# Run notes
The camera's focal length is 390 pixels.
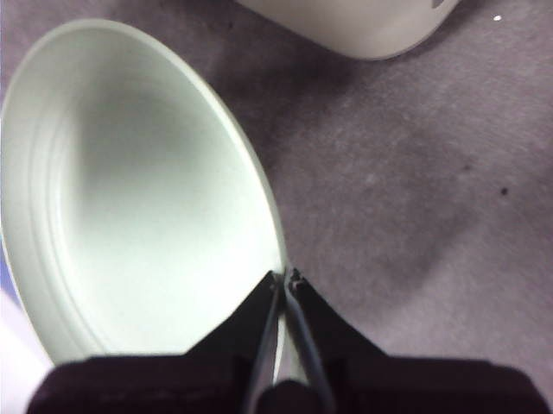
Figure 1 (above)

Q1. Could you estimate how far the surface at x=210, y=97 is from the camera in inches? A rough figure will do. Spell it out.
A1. Five inches

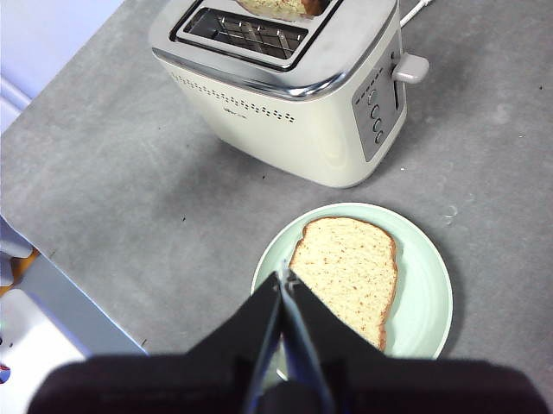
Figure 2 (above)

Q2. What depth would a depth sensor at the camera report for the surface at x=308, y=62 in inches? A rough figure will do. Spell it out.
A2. Thirteen inches

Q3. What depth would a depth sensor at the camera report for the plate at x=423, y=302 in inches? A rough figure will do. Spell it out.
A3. Fifteen inches

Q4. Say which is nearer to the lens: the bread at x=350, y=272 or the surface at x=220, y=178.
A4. The bread at x=350, y=272

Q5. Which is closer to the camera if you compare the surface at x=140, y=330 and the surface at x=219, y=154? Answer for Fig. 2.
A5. The surface at x=140, y=330

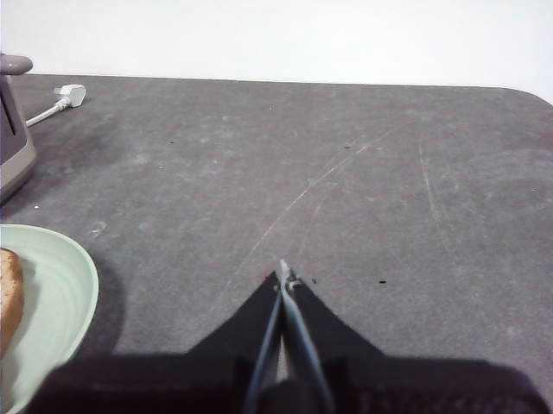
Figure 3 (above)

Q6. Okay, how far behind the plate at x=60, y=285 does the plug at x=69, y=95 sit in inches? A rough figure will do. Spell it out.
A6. Twelve inches

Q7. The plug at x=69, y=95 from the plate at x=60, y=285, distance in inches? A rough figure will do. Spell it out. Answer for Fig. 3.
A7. Sixteen inches

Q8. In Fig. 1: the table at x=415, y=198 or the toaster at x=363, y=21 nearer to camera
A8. The toaster

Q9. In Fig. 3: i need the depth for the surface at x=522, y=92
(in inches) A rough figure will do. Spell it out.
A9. Twenty-nine inches

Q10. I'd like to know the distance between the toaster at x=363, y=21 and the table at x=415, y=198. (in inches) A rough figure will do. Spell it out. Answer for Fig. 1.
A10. Four inches

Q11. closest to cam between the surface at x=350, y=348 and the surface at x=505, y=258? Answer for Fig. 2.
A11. The surface at x=350, y=348

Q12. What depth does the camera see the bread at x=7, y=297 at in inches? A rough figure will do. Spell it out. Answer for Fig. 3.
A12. Ten inches

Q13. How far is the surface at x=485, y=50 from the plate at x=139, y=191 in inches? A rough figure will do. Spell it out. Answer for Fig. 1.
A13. Eight inches

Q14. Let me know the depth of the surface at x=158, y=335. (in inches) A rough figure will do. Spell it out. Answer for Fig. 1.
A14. Eight inches

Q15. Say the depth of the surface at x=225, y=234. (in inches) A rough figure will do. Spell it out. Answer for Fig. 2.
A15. Nineteen inches

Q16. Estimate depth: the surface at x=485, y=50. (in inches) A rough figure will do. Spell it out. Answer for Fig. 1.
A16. Nine inches

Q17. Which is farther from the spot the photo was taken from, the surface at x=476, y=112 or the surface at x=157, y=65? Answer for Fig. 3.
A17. The surface at x=157, y=65

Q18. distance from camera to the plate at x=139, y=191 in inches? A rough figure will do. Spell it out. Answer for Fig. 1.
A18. Eight inches

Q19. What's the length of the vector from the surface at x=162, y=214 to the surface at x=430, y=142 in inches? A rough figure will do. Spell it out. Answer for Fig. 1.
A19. Seven inches

